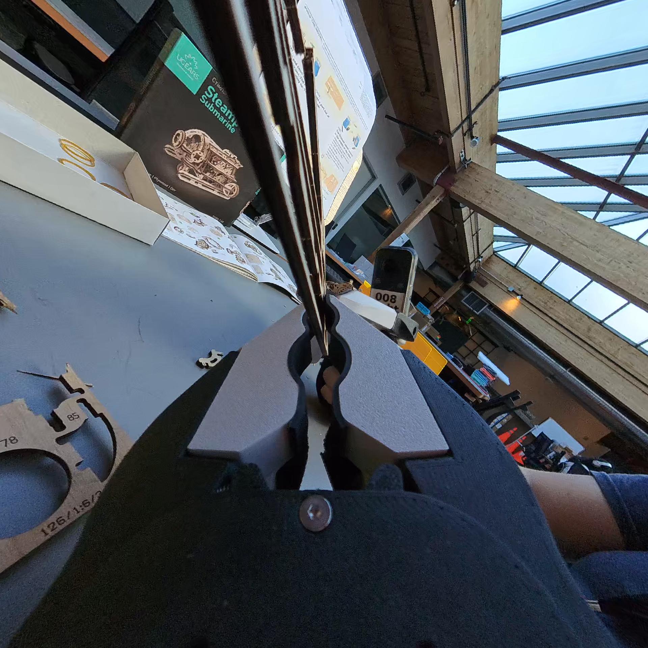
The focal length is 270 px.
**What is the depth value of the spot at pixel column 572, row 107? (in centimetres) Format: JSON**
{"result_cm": 408.4}

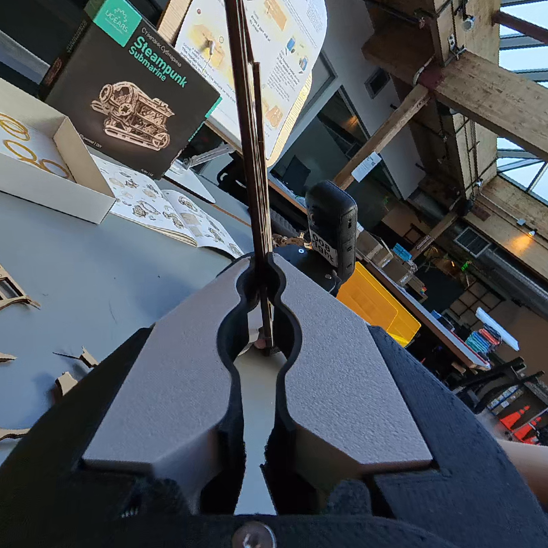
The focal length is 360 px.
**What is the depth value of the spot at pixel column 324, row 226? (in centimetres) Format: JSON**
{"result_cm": 32.0}

